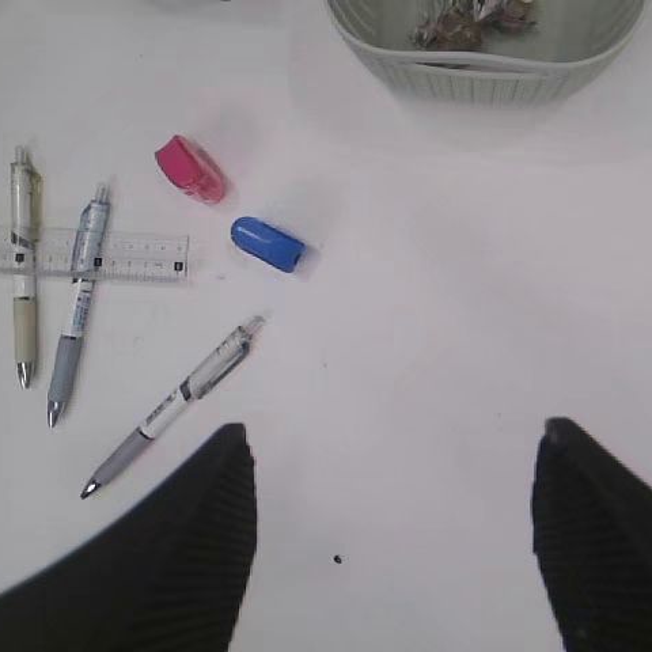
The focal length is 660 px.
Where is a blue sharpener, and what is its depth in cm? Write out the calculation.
Pixel: (262, 241)
Opposite edges: (232, 226), (299, 259)
Size in pixels = √((299 − 232)² + (259 − 226)²) = 75 px
Real size ≈ 4.1 cm
Distance = focal length × real size ÷ size in pixels = 660 × 4.1 ÷ 75 = 36.1 cm
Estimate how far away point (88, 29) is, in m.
0.423
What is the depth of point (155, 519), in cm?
8.5
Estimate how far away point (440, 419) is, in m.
0.387
